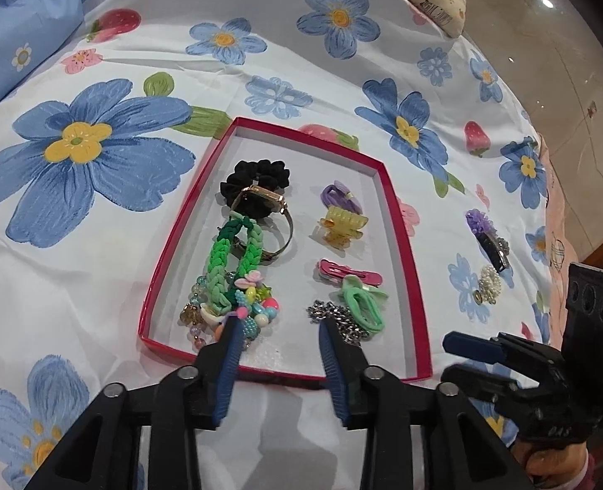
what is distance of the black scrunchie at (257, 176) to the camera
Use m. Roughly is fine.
0.25
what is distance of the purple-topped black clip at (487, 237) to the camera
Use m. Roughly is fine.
0.42
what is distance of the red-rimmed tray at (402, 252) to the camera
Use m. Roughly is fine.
0.26
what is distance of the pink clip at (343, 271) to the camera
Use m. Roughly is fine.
0.22
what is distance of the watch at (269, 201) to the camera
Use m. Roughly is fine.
0.22
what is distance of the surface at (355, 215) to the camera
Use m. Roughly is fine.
0.24
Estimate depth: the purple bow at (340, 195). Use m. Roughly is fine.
0.29
